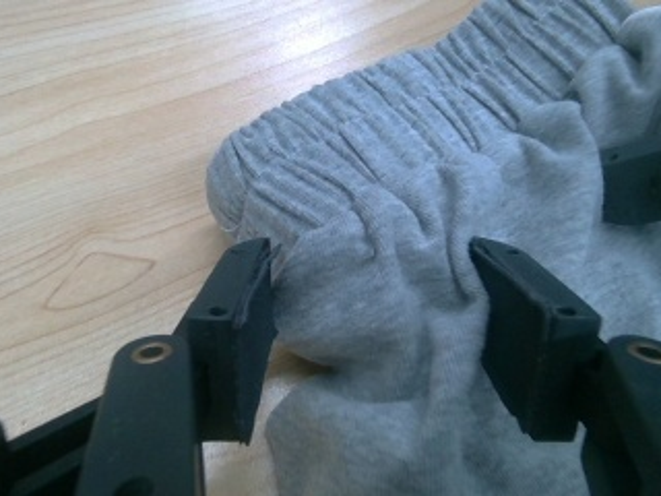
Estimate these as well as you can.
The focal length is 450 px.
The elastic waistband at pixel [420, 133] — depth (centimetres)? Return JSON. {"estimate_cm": 11.9}
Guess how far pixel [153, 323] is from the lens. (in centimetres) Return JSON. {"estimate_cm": 12.4}
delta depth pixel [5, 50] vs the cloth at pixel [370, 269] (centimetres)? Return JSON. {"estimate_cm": 7.8}
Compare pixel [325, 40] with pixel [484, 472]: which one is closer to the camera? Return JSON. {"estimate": "pixel [484, 472]"}
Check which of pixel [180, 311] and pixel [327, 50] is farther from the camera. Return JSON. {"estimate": "pixel [327, 50]"}
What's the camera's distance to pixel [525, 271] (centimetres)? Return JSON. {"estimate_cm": 8.2}
